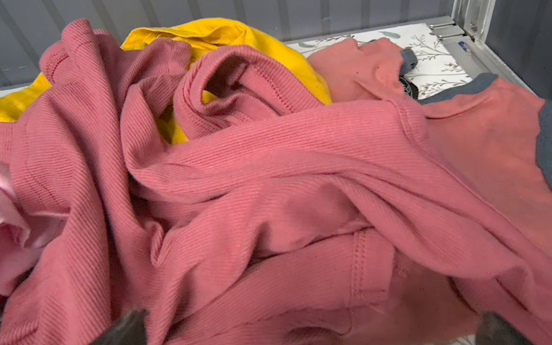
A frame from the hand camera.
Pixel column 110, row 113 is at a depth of 20.8 centimeters.
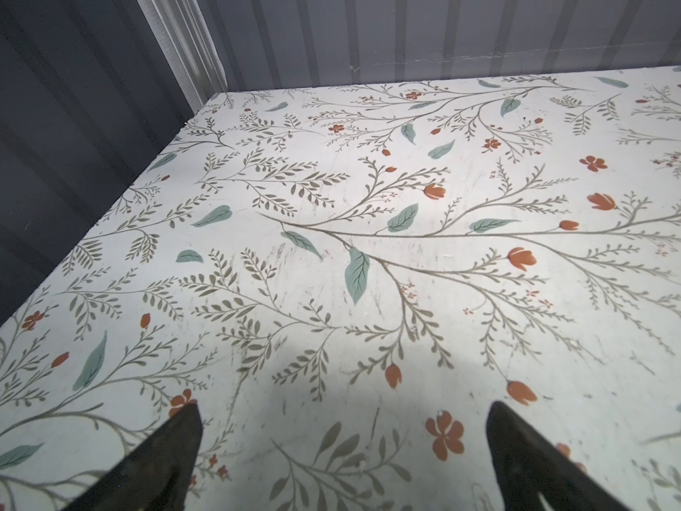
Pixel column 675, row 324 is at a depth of 13.6 centimeters.
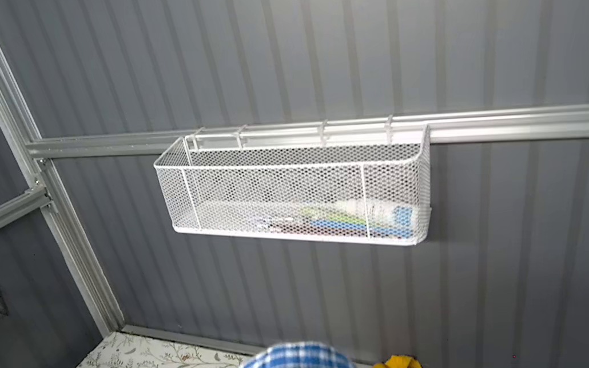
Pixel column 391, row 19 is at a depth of 49.7 centimeters.
